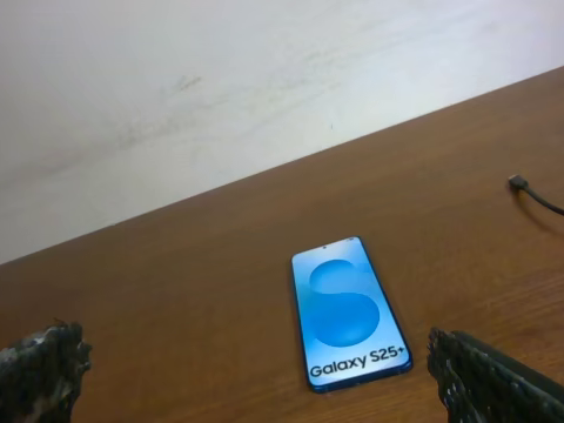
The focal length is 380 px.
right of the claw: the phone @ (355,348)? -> Yes
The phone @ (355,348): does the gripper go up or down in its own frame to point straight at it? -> Shift down.
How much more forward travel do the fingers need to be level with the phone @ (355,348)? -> About 14.1 cm, forward only.
